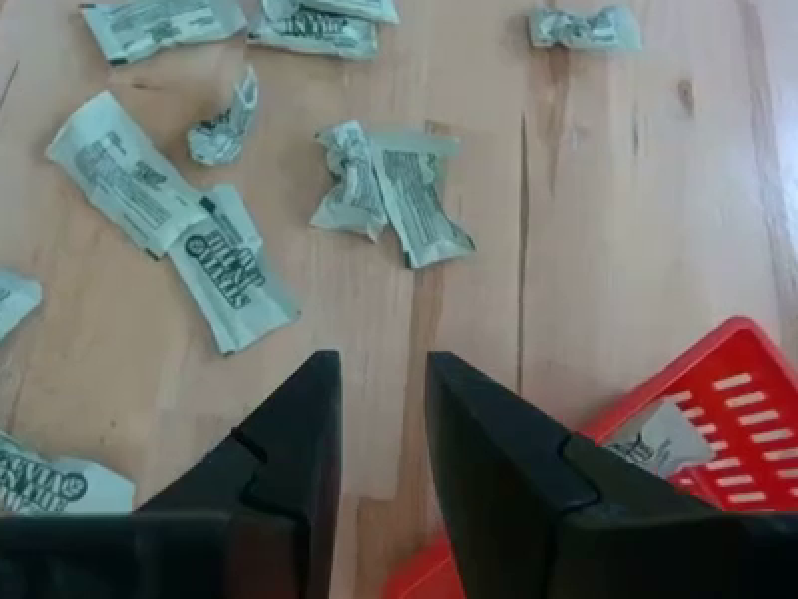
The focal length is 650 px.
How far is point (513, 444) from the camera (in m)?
0.075
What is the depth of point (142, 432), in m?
0.217
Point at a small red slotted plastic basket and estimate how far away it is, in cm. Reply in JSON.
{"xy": [785, 468], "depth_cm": 21.7}
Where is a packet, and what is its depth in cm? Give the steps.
Location: (190, 12)
Edge pixels: (94, 37), (237, 0)
Size in the image = sqrt((237 - 94)**2 + (37 - 0)**2) = 148 px
Real size ~ 6.1 cm
Distance = focal length * real size / size in the image = 650 * 6.1 / 148 = 26.8 cm
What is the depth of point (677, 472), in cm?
24.0
